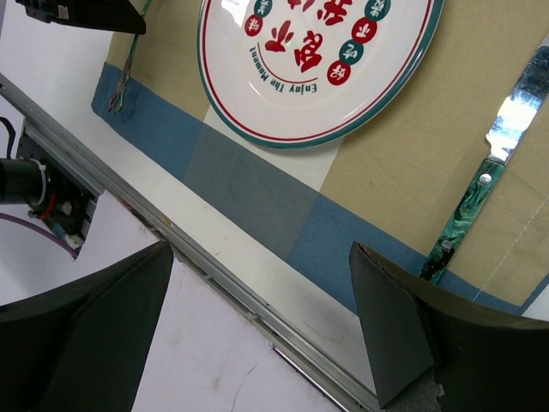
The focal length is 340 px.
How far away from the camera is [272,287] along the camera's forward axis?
29.4cm

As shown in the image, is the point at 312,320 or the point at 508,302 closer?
the point at 508,302

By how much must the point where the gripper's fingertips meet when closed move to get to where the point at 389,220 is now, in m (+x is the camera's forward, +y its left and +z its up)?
(0.086, -0.087, 0.010)

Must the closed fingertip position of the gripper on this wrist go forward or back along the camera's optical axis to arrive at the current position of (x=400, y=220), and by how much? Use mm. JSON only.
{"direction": "forward", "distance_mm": 82}

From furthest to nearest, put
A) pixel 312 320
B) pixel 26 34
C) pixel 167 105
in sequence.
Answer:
pixel 26 34
pixel 167 105
pixel 312 320

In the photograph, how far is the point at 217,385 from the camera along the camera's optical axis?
32.9 cm

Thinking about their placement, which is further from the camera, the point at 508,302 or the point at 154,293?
the point at 508,302

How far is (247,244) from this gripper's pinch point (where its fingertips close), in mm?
157

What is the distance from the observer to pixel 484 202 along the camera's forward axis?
0.671ft

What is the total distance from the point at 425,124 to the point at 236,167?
15.9 cm

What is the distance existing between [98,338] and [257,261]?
21.6 cm

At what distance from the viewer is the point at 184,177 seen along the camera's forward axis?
1.117 ft

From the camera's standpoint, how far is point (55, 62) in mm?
471

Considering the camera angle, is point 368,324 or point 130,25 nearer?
point 368,324

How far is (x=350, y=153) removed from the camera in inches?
9.78

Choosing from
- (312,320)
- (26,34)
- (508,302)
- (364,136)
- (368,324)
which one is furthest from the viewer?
(26,34)

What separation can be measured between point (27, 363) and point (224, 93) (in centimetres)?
26.5

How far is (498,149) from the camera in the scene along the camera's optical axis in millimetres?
200

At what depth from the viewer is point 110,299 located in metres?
0.09

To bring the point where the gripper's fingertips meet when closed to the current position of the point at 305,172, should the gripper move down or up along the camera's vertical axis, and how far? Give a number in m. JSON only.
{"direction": "up", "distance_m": 0.048}

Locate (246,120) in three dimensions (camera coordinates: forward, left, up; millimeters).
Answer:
(280, 23, 76)

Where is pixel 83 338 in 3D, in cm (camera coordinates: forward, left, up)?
(8.1, 4.6, -3.1)

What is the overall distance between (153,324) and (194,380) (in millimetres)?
257

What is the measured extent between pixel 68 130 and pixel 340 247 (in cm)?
41.8

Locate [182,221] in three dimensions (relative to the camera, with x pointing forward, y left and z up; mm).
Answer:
(349, 96, -10)

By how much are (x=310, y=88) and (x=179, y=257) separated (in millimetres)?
211

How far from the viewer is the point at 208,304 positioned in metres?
0.33
